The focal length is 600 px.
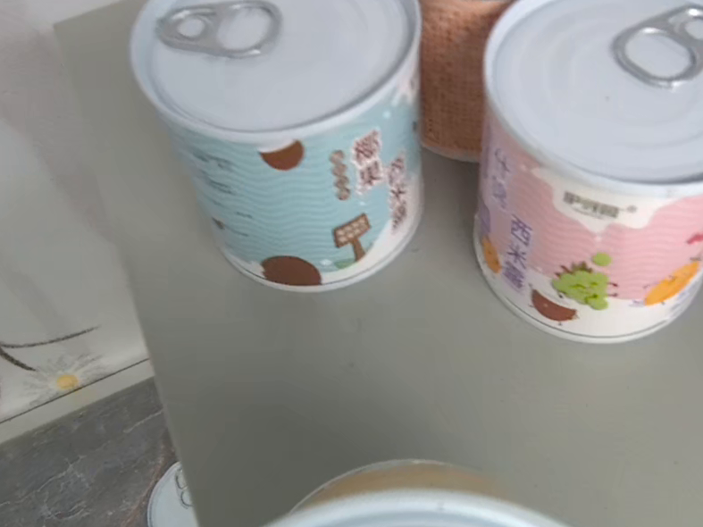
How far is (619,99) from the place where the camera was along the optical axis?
0.141 meters

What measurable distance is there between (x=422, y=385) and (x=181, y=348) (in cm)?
7.6

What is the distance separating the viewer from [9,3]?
1.275ft

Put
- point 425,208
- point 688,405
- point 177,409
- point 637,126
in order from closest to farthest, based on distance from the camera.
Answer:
point 637,126
point 688,405
point 177,409
point 425,208

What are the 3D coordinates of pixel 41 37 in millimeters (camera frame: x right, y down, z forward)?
(-187, -126, 408)

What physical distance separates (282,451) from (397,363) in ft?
0.133

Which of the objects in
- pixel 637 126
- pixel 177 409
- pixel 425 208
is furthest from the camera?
pixel 425 208

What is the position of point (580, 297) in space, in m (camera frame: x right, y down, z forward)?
(0.064, 0.009, 0.159)

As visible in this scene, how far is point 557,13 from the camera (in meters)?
0.162

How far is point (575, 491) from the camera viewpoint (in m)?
0.148

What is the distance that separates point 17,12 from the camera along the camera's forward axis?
39.4cm

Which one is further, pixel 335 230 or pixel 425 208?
pixel 425 208

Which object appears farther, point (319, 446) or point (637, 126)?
point (319, 446)

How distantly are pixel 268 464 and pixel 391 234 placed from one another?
75 mm

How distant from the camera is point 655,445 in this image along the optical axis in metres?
0.151

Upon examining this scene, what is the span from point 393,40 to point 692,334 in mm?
117

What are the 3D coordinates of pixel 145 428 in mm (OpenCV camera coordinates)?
(-187, 146, 564)

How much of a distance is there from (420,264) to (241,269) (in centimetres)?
5.8

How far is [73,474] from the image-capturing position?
1.797 feet

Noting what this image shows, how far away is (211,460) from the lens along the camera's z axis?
168 millimetres

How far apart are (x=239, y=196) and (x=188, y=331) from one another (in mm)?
51

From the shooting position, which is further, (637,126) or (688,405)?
(688,405)

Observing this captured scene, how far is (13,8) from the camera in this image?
392mm
